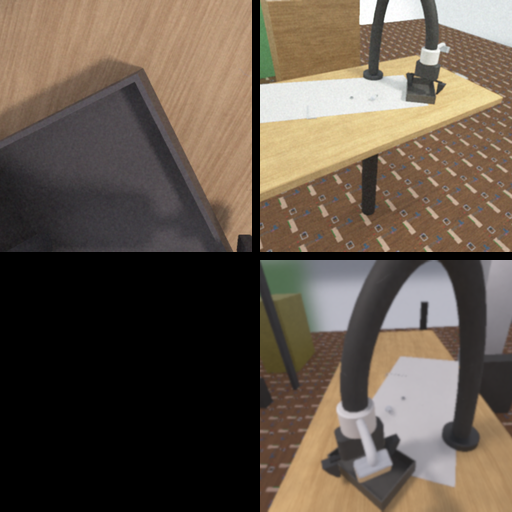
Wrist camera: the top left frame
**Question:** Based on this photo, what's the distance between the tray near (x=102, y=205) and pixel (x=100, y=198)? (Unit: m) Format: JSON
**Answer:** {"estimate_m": 0.005}

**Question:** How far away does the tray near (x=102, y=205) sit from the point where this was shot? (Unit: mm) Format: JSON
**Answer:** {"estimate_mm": 164}

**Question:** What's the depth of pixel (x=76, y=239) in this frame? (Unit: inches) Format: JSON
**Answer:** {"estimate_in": 6.8}

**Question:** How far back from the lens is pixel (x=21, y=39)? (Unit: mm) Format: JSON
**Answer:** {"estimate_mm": 147}

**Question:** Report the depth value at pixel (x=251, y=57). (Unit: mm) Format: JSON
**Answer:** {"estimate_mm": 132}

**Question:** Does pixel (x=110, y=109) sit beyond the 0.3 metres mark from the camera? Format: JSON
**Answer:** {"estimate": false}

